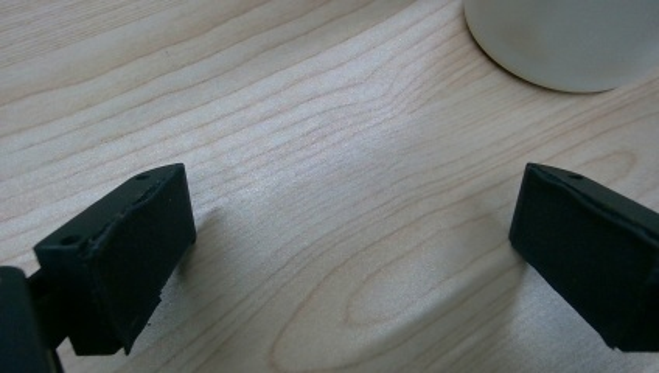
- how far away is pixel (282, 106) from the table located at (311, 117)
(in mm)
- 11 millimetres
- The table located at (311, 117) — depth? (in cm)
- 11.5 centimetres
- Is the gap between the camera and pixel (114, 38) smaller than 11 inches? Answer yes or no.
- yes
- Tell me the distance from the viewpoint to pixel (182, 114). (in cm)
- 11.5 centimetres
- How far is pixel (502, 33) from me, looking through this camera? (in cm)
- 11.3 centimetres
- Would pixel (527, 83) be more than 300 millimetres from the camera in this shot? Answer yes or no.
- no
